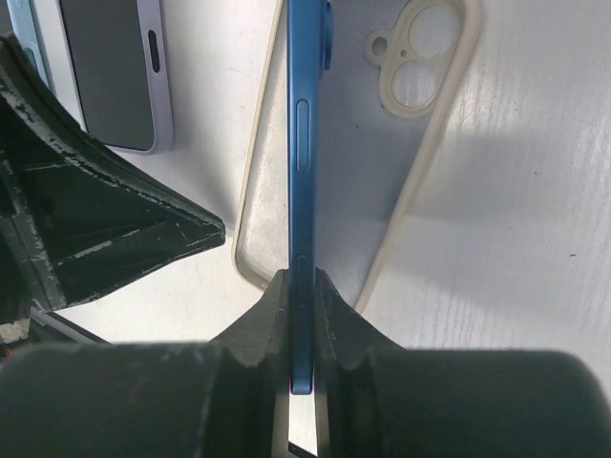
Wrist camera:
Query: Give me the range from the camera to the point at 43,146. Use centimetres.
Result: 12.8 cm
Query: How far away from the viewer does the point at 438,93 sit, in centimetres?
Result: 13.3 cm
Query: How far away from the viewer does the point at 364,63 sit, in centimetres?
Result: 14.3 cm
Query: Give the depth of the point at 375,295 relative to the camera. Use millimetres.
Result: 173 mm
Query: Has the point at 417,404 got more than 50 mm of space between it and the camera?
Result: no
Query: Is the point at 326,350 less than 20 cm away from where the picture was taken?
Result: yes
